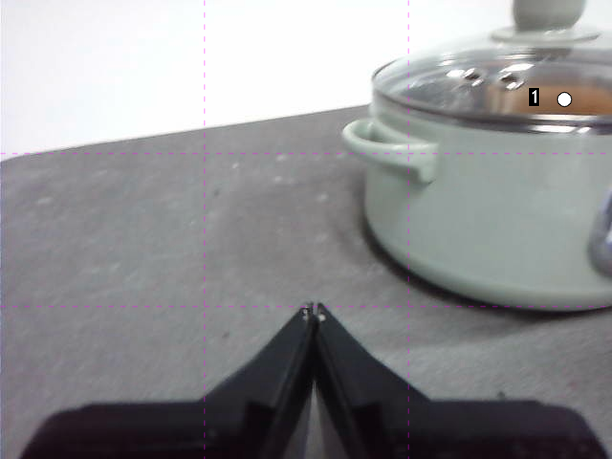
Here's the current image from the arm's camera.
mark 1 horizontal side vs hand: Right.
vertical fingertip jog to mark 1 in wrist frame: Up 1.8 inches.
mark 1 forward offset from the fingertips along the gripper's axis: 10.4 inches.
